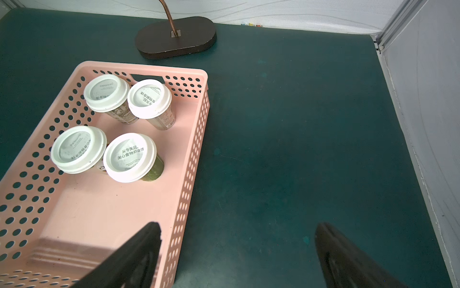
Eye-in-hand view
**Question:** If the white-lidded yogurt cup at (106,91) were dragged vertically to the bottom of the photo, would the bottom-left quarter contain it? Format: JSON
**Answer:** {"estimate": "yes"}

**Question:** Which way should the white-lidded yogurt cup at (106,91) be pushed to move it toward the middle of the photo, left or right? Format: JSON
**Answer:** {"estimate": "right"}

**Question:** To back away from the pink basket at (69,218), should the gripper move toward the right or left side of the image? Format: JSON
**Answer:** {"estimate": "right"}

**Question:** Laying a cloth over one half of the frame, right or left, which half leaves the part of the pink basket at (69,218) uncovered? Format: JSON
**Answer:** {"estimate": "right"}

